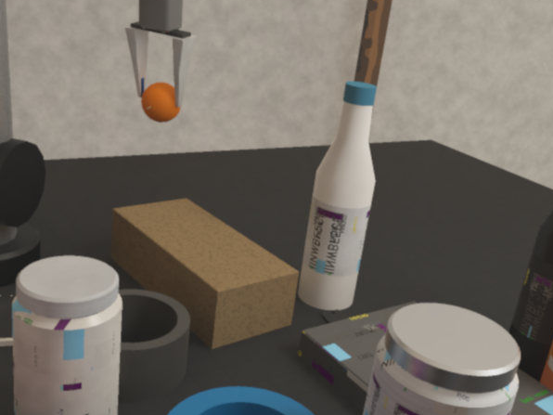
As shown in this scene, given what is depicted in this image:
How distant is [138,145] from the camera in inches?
109.61

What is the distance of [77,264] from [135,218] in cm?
25.0

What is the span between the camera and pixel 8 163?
2.068ft

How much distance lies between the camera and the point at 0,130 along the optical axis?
63.3cm

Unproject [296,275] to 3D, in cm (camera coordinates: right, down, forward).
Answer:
(1.9, 6.5, 64.3)

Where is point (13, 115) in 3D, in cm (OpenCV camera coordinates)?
(-103.0, -35.9, 265.6)

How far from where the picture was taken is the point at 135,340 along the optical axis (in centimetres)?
60.3

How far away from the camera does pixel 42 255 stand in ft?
2.421

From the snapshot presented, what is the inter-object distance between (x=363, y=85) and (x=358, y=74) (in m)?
1.950

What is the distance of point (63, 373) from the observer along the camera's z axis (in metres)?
0.435

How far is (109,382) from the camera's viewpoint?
463 millimetres

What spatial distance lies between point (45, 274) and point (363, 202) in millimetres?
329

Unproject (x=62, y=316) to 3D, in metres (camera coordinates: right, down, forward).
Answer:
(-0.134, 0.068, 0.423)

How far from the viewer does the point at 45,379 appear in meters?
0.436

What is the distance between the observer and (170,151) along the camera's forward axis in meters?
2.817
